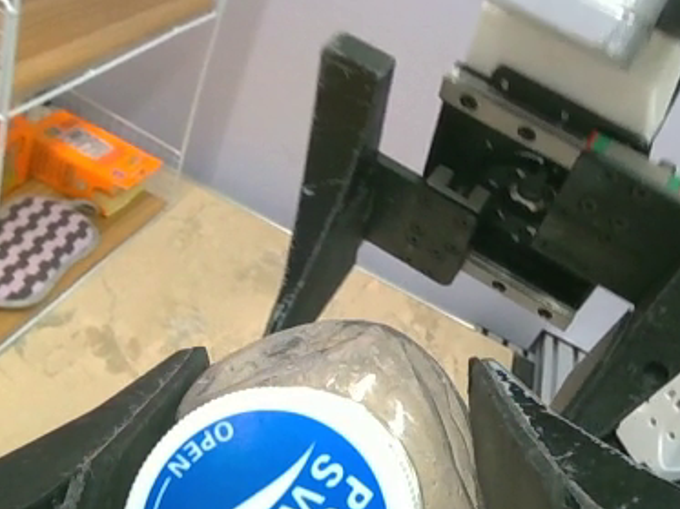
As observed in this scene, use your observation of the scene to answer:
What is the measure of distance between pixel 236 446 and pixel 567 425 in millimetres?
47

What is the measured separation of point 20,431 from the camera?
1.858ft

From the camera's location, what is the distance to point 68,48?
0.525 meters

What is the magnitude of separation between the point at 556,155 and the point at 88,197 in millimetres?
640

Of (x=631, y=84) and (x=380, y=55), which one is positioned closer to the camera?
(x=631, y=84)

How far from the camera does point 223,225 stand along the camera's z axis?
2.793 feet

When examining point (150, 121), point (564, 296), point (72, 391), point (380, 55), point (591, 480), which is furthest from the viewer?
point (150, 121)

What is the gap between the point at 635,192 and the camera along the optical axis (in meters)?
0.194

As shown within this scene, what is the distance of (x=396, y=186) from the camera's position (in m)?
0.251

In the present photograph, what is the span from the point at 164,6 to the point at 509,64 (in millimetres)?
509

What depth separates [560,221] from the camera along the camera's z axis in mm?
215

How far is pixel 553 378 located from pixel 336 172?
711 millimetres

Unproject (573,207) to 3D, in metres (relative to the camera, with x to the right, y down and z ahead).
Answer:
(0.070, -0.014, 0.208)

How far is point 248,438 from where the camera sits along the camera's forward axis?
9.3cm

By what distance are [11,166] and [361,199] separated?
581 mm

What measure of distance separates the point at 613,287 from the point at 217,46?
2.376ft

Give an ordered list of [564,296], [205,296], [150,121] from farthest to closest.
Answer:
1. [150,121]
2. [205,296]
3. [564,296]

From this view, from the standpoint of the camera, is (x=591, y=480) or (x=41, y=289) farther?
(x=41, y=289)

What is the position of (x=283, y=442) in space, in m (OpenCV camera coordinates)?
(-0.007, 0.024, 0.092)

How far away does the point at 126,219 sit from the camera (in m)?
0.780

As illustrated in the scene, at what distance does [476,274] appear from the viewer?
0.884 feet

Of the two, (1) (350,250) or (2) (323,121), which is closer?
(2) (323,121)

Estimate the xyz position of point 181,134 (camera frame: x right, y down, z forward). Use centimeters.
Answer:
(-20.4, -15.6, 93.0)
